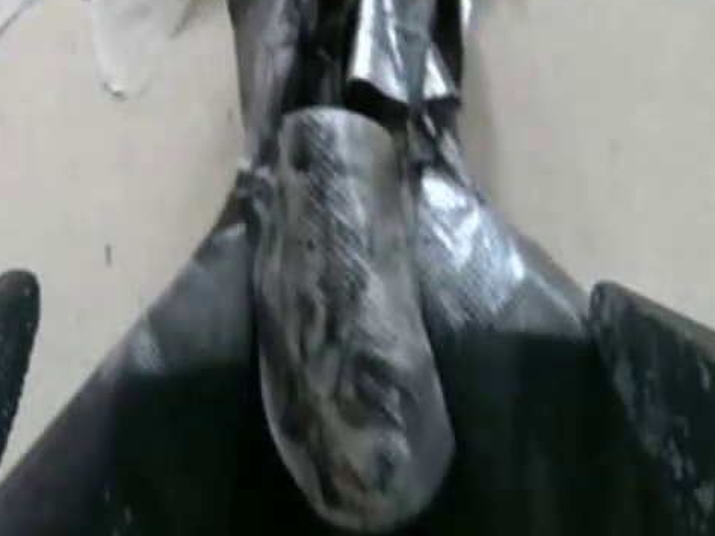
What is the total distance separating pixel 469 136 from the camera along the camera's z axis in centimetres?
16.7

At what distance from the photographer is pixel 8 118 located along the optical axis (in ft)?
0.620

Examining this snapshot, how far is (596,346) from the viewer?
0.131 metres

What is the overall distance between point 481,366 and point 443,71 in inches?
1.81

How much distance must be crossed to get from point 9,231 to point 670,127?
163mm

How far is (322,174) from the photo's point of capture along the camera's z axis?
127 mm

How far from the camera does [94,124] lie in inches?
7.27

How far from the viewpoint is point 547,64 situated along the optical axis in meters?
0.164

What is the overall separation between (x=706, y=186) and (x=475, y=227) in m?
0.054

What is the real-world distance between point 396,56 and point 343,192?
2.9 cm

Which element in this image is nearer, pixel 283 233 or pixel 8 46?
pixel 283 233

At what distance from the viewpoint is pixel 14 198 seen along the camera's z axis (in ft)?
0.623

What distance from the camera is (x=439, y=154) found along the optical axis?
0.143 m

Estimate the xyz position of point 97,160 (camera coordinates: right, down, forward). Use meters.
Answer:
(-0.068, -0.021, 0.185)

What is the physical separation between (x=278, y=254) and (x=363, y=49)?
3.6cm

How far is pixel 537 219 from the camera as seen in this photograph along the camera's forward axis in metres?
0.165

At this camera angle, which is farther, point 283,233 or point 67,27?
point 67,27

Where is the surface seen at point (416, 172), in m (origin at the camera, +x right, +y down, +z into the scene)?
(0.010, -0.013, 0.139)

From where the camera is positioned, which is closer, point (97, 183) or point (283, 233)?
point (283, 233)

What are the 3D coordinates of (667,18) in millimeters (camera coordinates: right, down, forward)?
(63, -38, 159)

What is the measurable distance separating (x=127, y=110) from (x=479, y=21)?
0.288 feet
